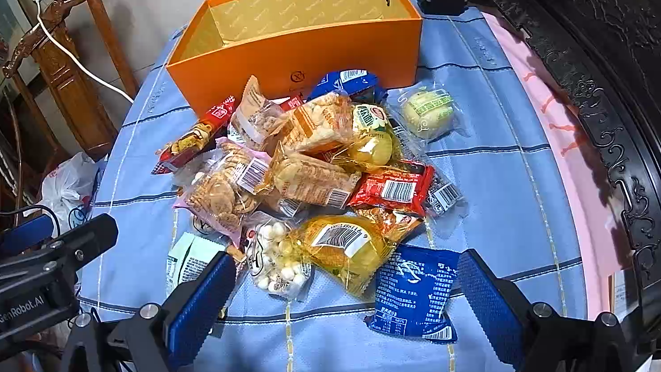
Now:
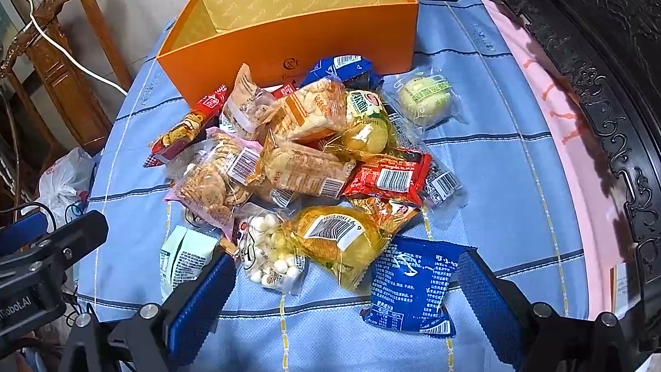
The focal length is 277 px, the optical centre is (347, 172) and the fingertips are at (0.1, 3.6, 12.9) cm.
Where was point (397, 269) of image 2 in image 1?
[401, 276]
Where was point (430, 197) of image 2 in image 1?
[433, 208]
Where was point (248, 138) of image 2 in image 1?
[257, 148]
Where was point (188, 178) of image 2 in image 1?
[197, 186]
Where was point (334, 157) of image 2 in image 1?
[340, 169]
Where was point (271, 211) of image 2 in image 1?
[278, 220]
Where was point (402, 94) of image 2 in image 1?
[406, 107]
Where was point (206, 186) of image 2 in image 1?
[216, 194]
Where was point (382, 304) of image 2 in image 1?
[386, 310]
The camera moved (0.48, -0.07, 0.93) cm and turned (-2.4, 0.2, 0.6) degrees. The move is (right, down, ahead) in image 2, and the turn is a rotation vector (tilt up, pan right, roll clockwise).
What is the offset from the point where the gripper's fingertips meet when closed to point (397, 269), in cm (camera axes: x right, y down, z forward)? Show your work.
In image 1: (401, 276)
Lens distortion: small
Corrected for the turn = (401, 276) rotated by (2.4, -0.2, -0.6) degrees = (400, 262)
Disparity in y = 262 - 269 = -7 px, too small to triangulate
Depth ≈ 21.2 cm
Right of the camera ≈ 4.0 cm
Down from the camera ≈ 7.8 cm
From the fingertips = (right, down, depth) - fingertips = (4.0, 7.8, 21.2) - (0.1, 3.6, 12.9) = (3.9, 4.2, 8.3) cm
Would the fingertips close on that exact spot? no
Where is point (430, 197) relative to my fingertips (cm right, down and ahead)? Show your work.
In image 1: (433, 208)
Lens distortion: small
Corrected for the turn = (433, 208) rotated by (2.4, -0.2, -0.6) degrees = (432, 195)
Disparity in x = 432 - 430 = 2 px, too small to triangulate
Depth ≈ 26.4 cm
Right of the camera ≈ 8.2 cm
Down from the camera ≈ 2.4 cm
From the fingertips = (right, down, depth) - fingertips = (8.2, 2.4, 26.4) - (0.1, 3.6, 12.9) = (8.1, -1.2, 13.5) cm
Would the fingertips close on that exact spot? no
